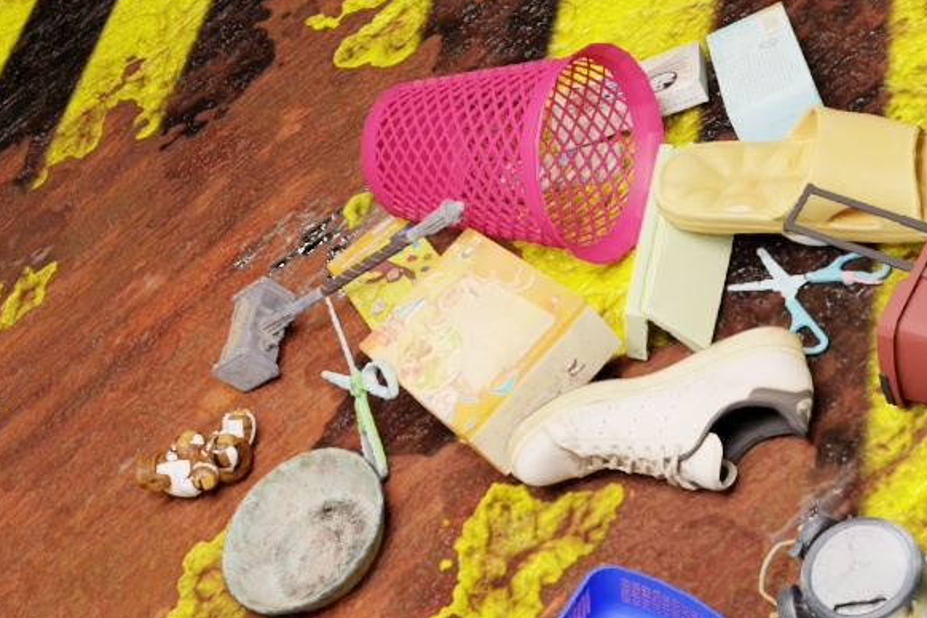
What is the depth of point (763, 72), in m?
1.25
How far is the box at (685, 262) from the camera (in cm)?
122.0
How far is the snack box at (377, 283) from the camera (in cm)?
136.6
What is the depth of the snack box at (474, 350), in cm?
121.6
